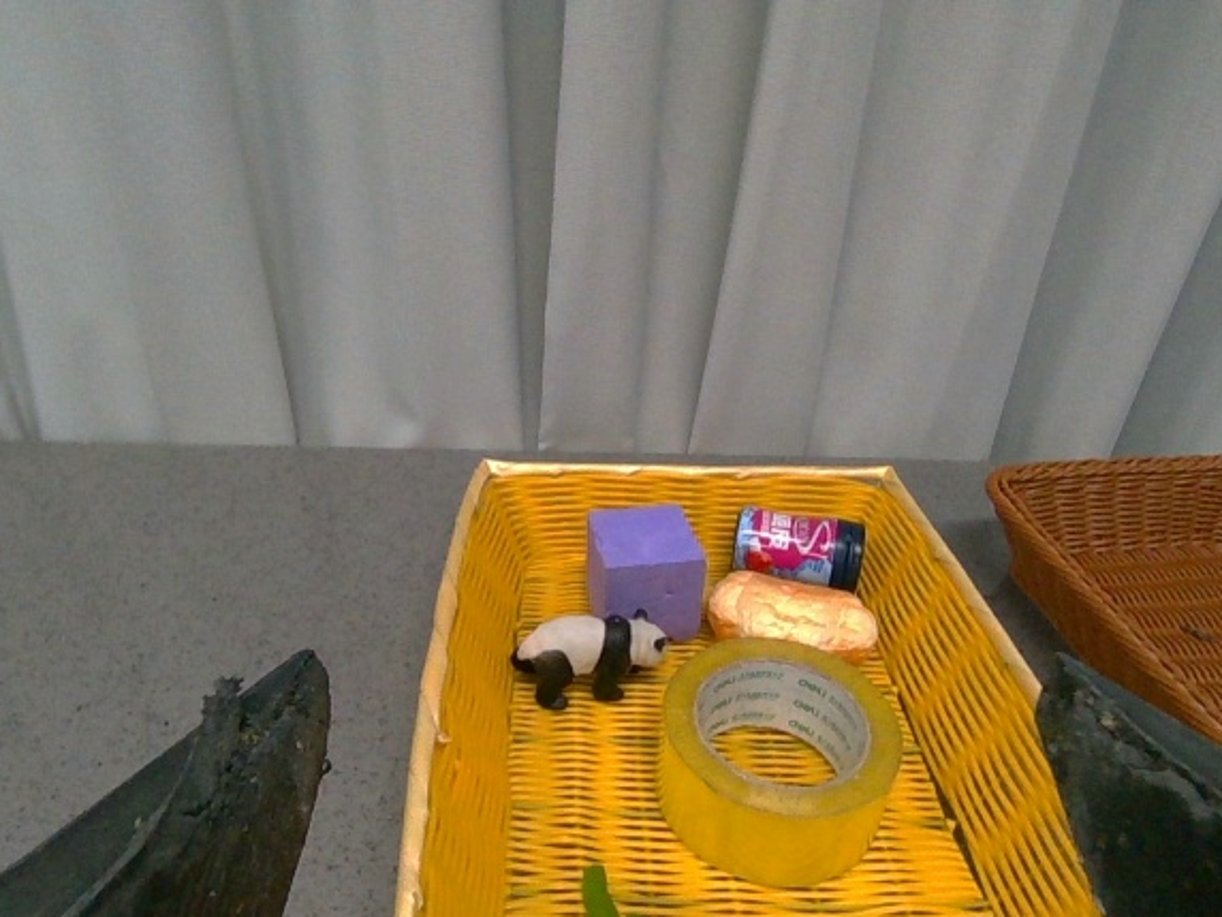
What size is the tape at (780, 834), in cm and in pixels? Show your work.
Real size ≈ 11.8 cm
Opposite edges: (771, 883), (789, 642)
Apparent size = √((789 − 771)² + (883 − 642)²) = 242 px
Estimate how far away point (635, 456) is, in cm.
71.4
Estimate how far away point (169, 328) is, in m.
0.631
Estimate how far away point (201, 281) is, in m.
0.612
